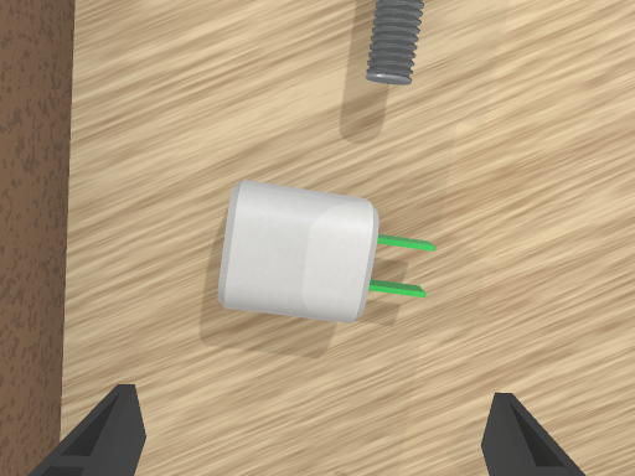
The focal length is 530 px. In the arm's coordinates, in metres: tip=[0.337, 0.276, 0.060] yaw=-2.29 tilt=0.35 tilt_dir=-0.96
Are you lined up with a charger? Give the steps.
Charger: pixel (303, 253)
Going straight down, the gripper lands at: (298, 307)
Offset right in the picture ≈ -0.001 m
Offset up in the picture ≈ 0.022 m
Picture right, in the arm's axes = (cos(yaw), sin(yaw)) = (cos(-2.29), sin(-2.29)) = (-0.659, -0.752)
Picture up, in the arm's axes = (-sin(yaw), cos(yaw)) = (0.752, -0.659)
Move = offset right × picture right + offset up × picture up = -0.001 × (-0.659, -0.752) + 0.022 × (0.752, -0.659) = (0.017, -0.014) m
Target = tip + move = (0.337, 0.276) + (0.017, -0.014) = (0.354, 0.262) m
Length of the move = √(0.017² + (-0.014)²) = 0.022 m
Lined up (within 0.02 m)? 0.022 ≥ 0.02, so no
